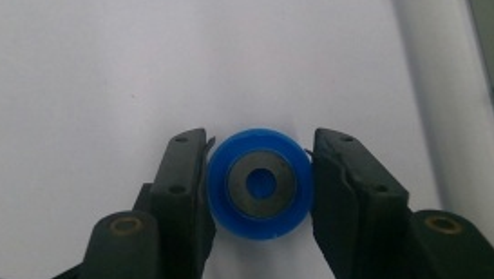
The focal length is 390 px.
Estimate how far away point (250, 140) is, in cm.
9.2
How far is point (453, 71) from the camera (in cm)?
11.6
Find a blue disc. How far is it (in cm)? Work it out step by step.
Pixel: (259, 167)
Edge pixels: (259, 129), (259, 240)
Apparent span = 240 - 129 = 111 px
Actual span ≈ 2.6 cm
Depth = focal length * actual span / apparent span = 390 * 2.6 / 111 = 9.1 cm
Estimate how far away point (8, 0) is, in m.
0.120
